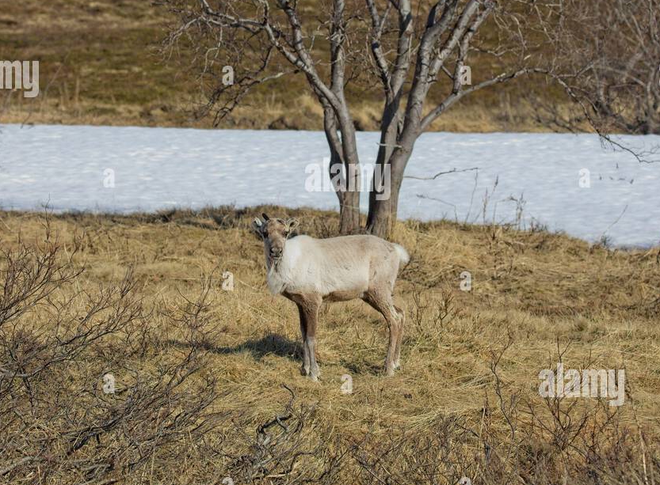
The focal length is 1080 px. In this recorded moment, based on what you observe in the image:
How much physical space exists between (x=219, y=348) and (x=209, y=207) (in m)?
7.00

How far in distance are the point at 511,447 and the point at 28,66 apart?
30263mm

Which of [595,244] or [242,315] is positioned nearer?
[242,315]

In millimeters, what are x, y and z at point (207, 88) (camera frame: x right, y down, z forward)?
(-3026, -3833, 26843)

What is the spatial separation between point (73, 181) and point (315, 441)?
12596 mm

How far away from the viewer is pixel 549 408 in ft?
23.9

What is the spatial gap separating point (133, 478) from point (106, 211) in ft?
34.9

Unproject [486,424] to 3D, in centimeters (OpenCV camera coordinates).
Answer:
(109, 127, 756)

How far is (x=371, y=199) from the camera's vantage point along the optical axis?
13952mm

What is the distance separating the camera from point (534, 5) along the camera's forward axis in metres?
12.6

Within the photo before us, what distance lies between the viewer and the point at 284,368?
901cm

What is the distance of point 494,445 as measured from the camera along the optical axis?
280 inches

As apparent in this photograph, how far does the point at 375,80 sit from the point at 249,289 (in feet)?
14.4

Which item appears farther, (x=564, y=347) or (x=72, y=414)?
(x=564, y=347)

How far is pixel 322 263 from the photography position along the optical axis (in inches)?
331

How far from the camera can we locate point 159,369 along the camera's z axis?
7976 millimetres

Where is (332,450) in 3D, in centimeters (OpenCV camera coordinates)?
(2, 139, 726)

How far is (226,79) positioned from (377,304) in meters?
6.36

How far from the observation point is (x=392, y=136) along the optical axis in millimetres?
13718

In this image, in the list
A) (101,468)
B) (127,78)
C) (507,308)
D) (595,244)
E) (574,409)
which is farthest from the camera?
(127,78)

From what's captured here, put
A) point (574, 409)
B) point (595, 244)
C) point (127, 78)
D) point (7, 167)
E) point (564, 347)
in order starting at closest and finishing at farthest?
1. point (574, 409)
2. point (564, 347)
3. point (595, 244)
4. point (7, 167)
5. point (127, 78)

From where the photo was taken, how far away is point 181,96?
32.0m

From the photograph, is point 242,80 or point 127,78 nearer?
point 242,80
